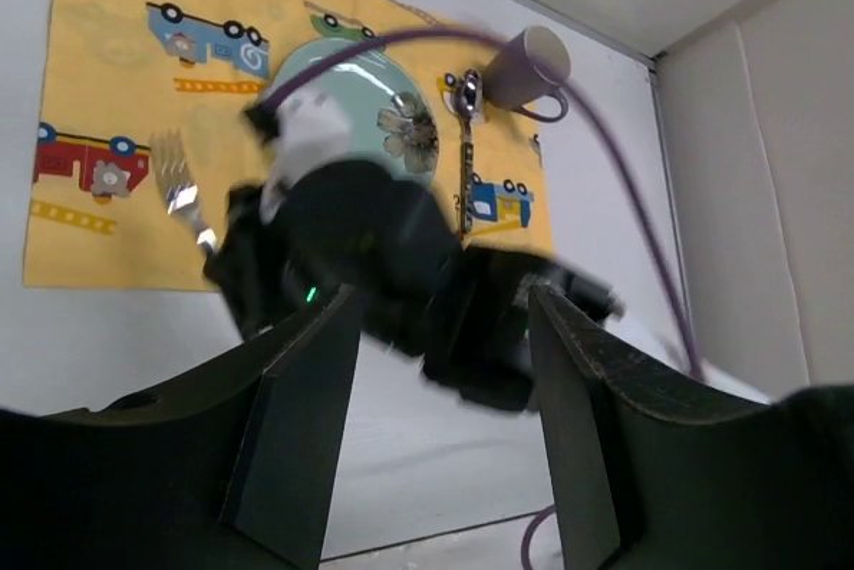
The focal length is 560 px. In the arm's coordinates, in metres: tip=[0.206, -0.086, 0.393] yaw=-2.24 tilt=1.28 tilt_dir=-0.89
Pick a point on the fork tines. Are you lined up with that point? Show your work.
Fork tines: pixel (178, 175)
Spot straight below the gripper: (171, 379)
Error right in the picture: about -0.020 m
Error up in the picture: about 0.172 m
Picture right, in the arm's axes = (cos(yaw), sin(yaw)) = (cos(-2.24), sin(-2.24)) = (-0.620, -0.784)
Picture up, in the arm's axes = (-sin(yaw), cos(yaw)) = (0.784, -0.620)
Move = error right * picture right + error up * picture up = -0.020 * (-0.620, -0.784) + 0.172 * (0.784, -0.620) = (0.147, -0.091) m
New position = tip + move = (0.206, -0.086) + (0.147, -0.091) = (0.353, -0.177) m
Length of the move = sqrt(0.147^2 + (-0.091)^2) = 0.173 m
Lined up (within 0.02 m)? 0.173 >= 0.02, so no
